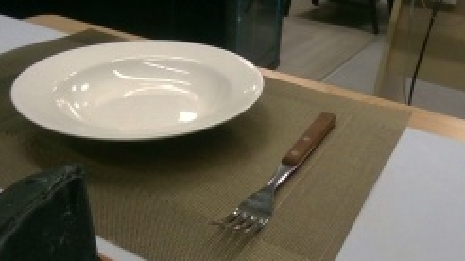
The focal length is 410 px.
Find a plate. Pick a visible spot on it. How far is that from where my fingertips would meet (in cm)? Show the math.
Where the fingertips would meet: pixel (298, 209), depth ≈ 11.2 cm
Plate: pixel (135, 89), depth ≈ 41.0 cm
Forward = object depth − fingertip depth = 41.0 − 11.2 = 29.8 cm
Right of the fingertips ≈ -14.0 cm
Down from the fingertips ≈ -10.2 cm
Distance = √(forward² + right² + down²) = √(29.8² + (-14.0)² + (-10.2)²) = 34.5 cm
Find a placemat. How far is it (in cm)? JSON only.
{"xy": [167, 184], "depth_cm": 30.3}
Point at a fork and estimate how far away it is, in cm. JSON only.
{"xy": [248, 218], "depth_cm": 27.5}
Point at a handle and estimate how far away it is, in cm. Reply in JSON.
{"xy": [320, 127], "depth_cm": 36.9}
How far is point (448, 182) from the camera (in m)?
0.328
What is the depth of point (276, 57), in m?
2.261
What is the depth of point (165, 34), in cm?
146.3
